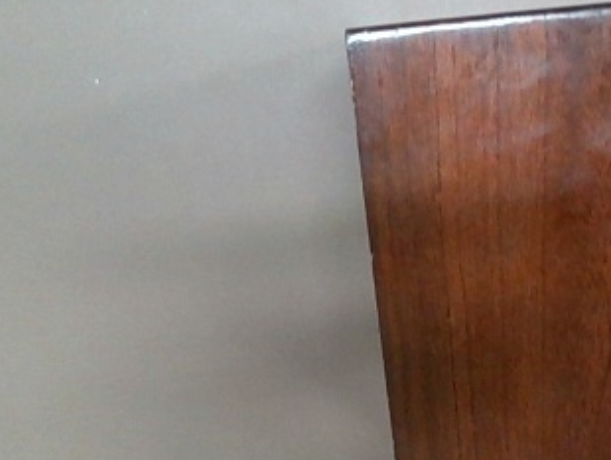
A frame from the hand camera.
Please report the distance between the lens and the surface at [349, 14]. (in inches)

About 22.3 inches

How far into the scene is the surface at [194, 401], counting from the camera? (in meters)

About 0.648 meters

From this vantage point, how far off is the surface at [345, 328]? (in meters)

About 0.621 meters

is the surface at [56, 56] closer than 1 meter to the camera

Yes

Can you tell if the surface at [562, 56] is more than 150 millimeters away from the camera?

Yes

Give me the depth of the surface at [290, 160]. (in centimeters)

About 59.5 centimeters

